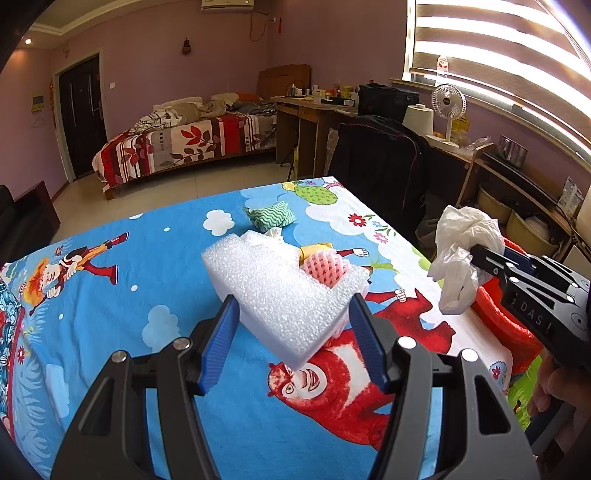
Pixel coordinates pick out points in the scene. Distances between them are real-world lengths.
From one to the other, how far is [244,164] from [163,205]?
973 mm

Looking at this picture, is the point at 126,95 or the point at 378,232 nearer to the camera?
the point at 378,232

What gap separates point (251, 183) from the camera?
1.91m

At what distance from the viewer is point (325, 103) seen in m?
1.36

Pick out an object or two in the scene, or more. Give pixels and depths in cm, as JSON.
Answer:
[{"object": "white foam block", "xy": [280, 292], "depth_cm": 12.7}, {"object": "cartoon-print table cover", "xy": [110, 313], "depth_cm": 23.8}]

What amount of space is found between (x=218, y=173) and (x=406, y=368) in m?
2.29

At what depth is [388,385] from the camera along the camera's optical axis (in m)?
0.06

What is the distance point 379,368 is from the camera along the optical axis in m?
0.07

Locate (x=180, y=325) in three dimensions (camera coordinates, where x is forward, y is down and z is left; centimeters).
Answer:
(24.5, 10.3, 14.1)

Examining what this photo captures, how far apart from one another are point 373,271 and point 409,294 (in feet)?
0.22

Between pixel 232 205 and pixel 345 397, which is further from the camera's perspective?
pixel 232 205

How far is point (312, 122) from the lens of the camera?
5.021 feet

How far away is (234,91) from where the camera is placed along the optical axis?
282.7cm

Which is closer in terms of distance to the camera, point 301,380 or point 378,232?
point 301,380

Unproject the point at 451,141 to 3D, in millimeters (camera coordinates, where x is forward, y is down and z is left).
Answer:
(796, -476, -736)

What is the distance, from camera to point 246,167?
2.20 metres

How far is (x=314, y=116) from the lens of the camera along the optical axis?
4.503 ft

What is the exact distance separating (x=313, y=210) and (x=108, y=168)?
7.169 feet
